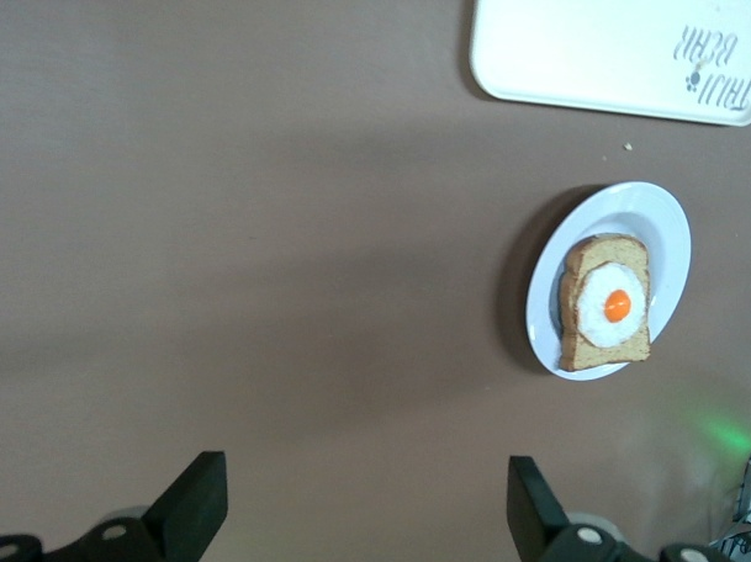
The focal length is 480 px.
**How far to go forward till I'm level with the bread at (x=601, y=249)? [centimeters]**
Something like 33.4 cm.

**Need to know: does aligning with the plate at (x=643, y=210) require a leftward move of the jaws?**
No

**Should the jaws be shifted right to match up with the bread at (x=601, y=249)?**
Yes

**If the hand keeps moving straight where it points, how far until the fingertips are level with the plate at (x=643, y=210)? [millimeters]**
About 332 mm along the axis.

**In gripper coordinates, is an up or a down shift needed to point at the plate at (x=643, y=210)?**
It's up in the gripper's frame.

